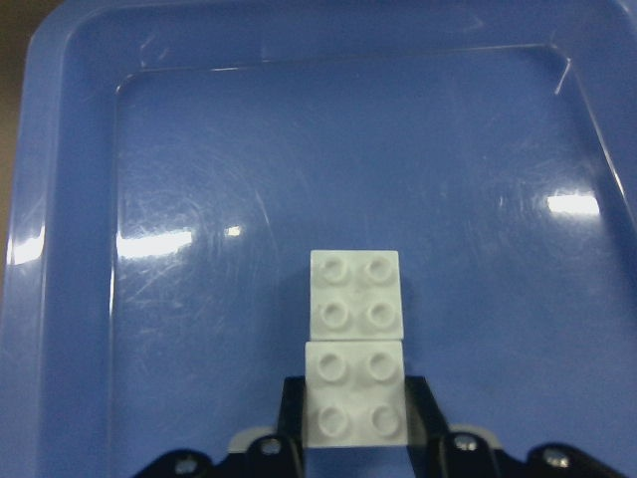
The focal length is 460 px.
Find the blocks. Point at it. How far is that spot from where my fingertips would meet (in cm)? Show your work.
Where the fingertips would meet: at (355, 408), depth ≈ 16.0 cm
Blocks: at (355, 298), depth ≈ 15.9 cm
Ahead = object depth - fingertip depth = 15.9 - 16.0 = -0.1 cm
Right of the fingertips ≈ 0.0 cm
Down from the fingertips ≈ -3.8 cm
Straight-line distance = √(ahead² + right² + down²) = √((-0.1)² + 0.0² + (-3.8)²) = 3.8 cm
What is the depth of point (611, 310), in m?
0.183
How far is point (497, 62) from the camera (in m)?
0.224
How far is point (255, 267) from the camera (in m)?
0.183
